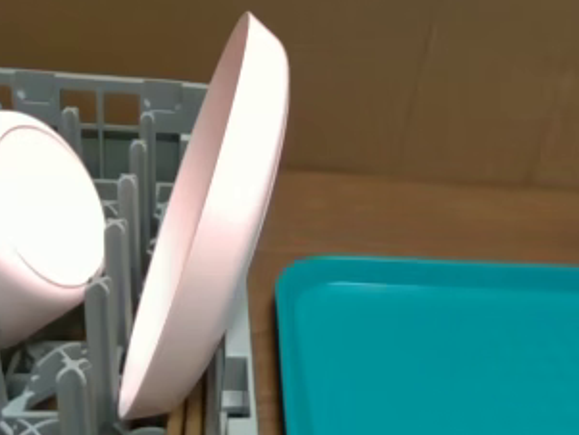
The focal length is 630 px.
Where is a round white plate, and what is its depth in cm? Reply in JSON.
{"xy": [227, 170], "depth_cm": 20.0}
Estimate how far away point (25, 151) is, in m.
0.294
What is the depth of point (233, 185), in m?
0.201
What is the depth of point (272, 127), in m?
0.210
